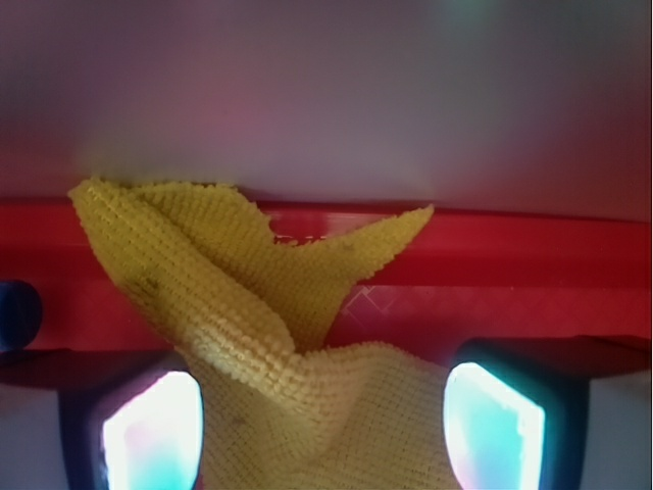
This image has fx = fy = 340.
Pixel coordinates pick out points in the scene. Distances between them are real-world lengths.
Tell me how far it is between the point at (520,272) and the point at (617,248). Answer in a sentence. That's roughly 4.3 cm.
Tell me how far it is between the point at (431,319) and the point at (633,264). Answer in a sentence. That's roughly 8.4 cm.
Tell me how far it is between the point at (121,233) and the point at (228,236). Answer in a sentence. That's roughly 2.8 cm.
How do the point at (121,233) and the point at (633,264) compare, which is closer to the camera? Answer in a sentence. The point at (121,233) is closer to the camera.
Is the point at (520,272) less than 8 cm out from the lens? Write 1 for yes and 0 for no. 0
